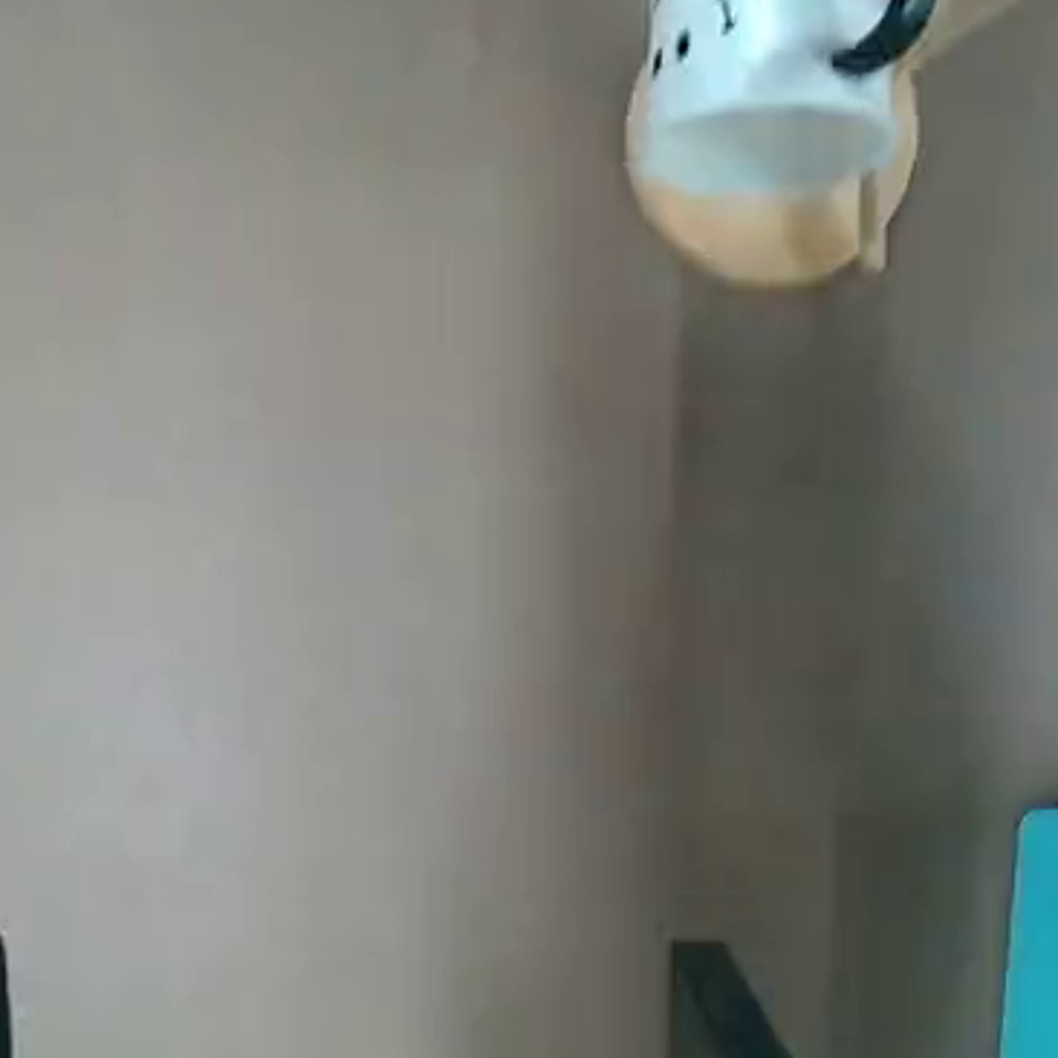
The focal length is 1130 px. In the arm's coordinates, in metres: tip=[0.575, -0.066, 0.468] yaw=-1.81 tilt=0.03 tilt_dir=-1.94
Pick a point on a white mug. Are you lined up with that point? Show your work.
White mug: pixel (767, 73)
Going straight down, the gripper lands at: (377, 575)
Offset right in the picture ~ 0.136 m
Offset up in the picture ~ 0.196 m
Picture right, in the arm's axes = (cos(yaw), sin(yaw)) = (cos(-1.81), sin(-1.81)) = (-0.237, -0.972)
Picture up, in the arm's axes = (-sin(yaw), cos(yaw)) = (0.972, -0.237)
Move = offset right * picture right + offset up * picture up = 0.136 * (-0.237, -0.972) + 0.196 * (0.972, -0.237) = (0.158, -0.179) m
New position = tip + move = (0.575, -0.066) + (0.158, -0.179) = (0.733, -0.245) m
Distance to move = sqrt(0.158**2 + (-0.179)**2) = 0.239 m
Lined up (within 0.02 m)? 0.239 >= 0.02, so no
